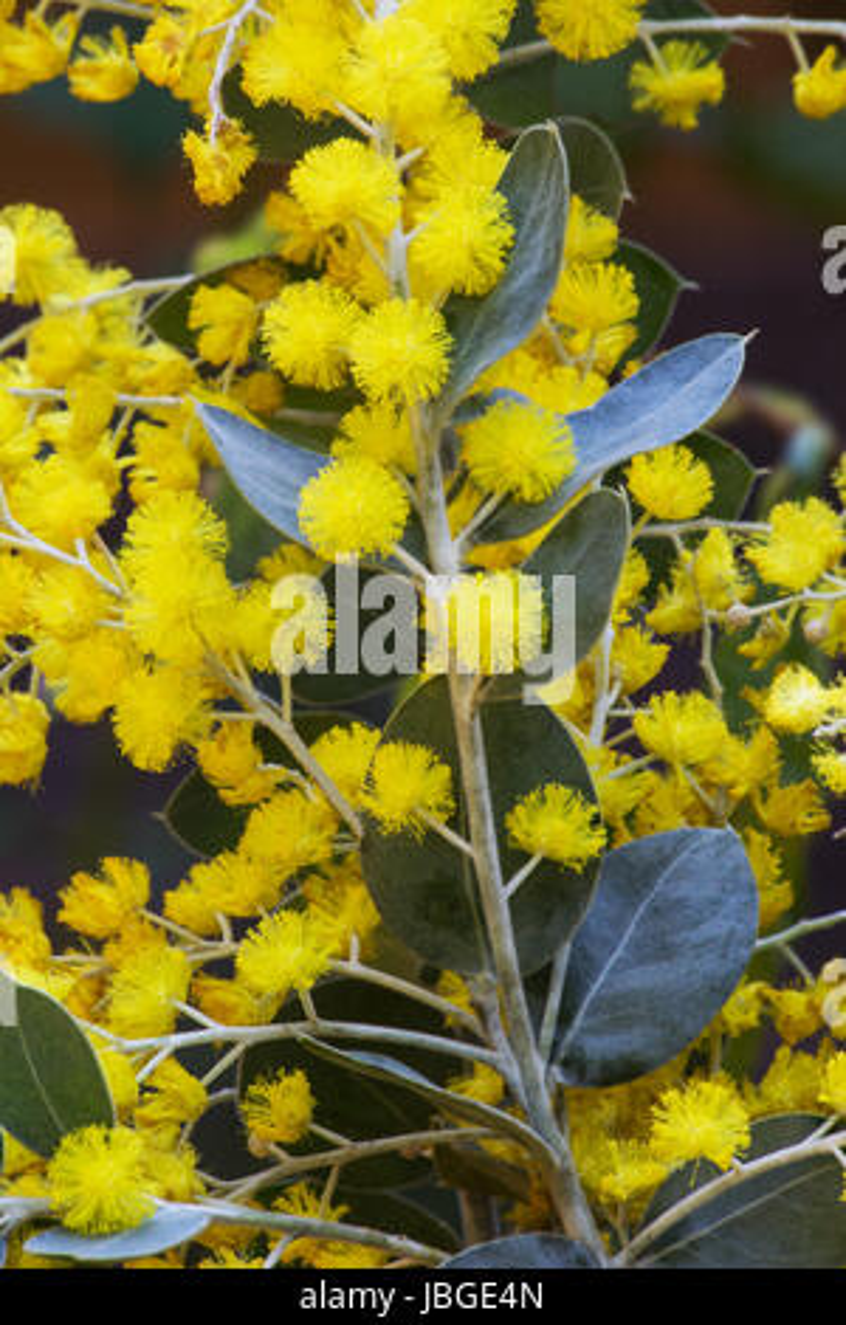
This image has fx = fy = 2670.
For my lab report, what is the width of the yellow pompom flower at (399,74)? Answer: 0.4 inches
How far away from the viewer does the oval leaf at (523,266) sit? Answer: 8.5 inches
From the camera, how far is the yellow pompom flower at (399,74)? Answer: 8.2 inches
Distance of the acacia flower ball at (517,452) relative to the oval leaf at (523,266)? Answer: 0.6 inches
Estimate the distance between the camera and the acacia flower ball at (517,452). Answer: 8.3 inches
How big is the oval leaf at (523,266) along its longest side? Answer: 1.0 inches
